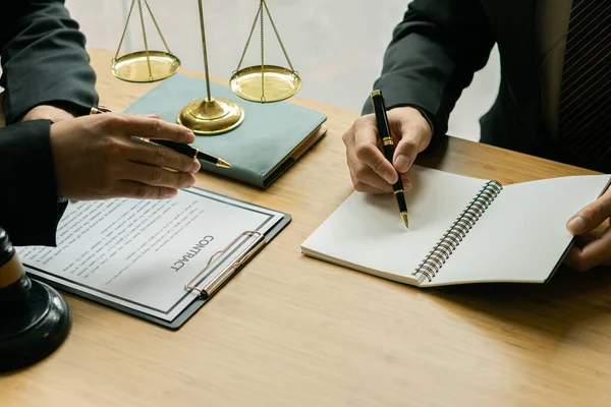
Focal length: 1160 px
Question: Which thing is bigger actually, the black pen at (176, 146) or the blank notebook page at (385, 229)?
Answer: the blank notebook page

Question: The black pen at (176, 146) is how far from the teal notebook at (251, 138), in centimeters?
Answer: 16.3 centimetres

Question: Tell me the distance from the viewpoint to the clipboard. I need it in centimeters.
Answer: 110.2 centimetres

